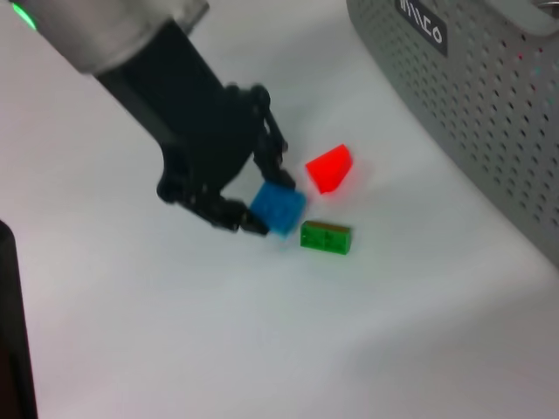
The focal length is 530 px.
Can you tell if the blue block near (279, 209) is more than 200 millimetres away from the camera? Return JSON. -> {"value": true}
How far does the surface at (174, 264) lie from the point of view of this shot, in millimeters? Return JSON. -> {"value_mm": 372}
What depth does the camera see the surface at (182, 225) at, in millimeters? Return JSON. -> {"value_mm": 388}
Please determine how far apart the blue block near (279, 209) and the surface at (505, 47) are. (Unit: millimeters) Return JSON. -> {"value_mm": 168}
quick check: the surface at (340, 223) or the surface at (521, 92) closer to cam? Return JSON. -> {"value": "surface at (521, 92)"}
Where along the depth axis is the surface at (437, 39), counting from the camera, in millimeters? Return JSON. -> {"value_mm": 285}
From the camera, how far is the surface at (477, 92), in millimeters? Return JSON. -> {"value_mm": 274}
